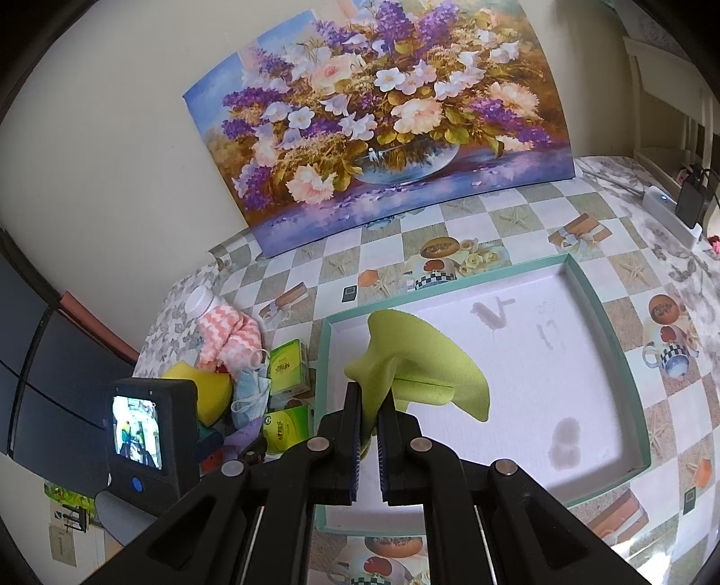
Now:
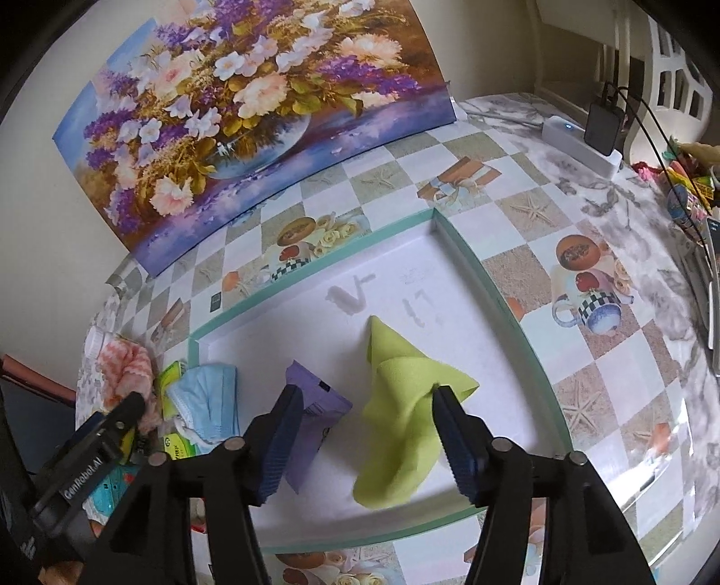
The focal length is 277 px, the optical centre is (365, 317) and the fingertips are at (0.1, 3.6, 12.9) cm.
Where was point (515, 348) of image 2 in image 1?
[617, 377]
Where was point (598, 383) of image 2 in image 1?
[667, 416]
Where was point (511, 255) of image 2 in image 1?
[617, 304]
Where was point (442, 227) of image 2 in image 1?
[571, 271]
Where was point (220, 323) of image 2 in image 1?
[358, 313]
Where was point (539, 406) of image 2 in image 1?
[629, 427]
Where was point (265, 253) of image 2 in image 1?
[408, 260]
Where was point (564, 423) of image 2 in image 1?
[648, 444]
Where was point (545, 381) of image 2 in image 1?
[639, 407]
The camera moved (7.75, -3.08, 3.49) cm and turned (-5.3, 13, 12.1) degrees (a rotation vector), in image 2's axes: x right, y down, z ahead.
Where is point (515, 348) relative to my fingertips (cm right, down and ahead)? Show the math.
Match in image 1: (617, 377)
Lens distortion: large, but it has little effect on this depth
Corrected for the turn = (617, 377) rotated by (5.3, -13, -12.1) degrees = (523, 304)
Disparity in y = 304 - 348 = -44 px
Pixels from centre = 304 - 317 = -13 px
Depth = (focal length × move down - pixels from centre × move ahead) / disparity = (277 × (-3.08) - (-13) × 3.49) / (-44) = (-853.16 - (-45.37)) / (-44) = -807.79 / (-44) = 18.4 cm
Right of the camera ≈ 11.2 cm
Down from the camera ≈ 2.3 cm
Offset = (right, down, depth) - fingertips = (11.2, 2.3, 18.4) - (0.1, 3.6, 12.9) = (11.1, -1.3, 5.5) cm
Between the fingers? no
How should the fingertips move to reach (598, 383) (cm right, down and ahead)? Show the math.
Match in image 1: (667, 416)
Lens distortion: large, but it has little effect on this depth
Corrected for the turn = (667, 416) rotated by (5.3, -13, -12.1) degrees = (560, 327)
Disparity in y = 327 - 383 = -56 px
Pixels from centre = 327 - 317 = 10 px
Depth = (focal length × move down - pixels from centre × move ahead) / disparity = (277 × (-3.08) - 10 × 3.49) / (-56) = (-853.16 - 34.9) / (-56) = -888.06 / (-56) = 15.9 cm
Right of the camera ≈ 18.9 cm
Down from the camera ≈ 5.4 cm
Offset = (right, down, depth) - fingertips = (18.9, 5.4, 15.9) - (0.1, 3.6, 12.9) = (18.8, 1.8, 3.0) cm
Between the fingers? no
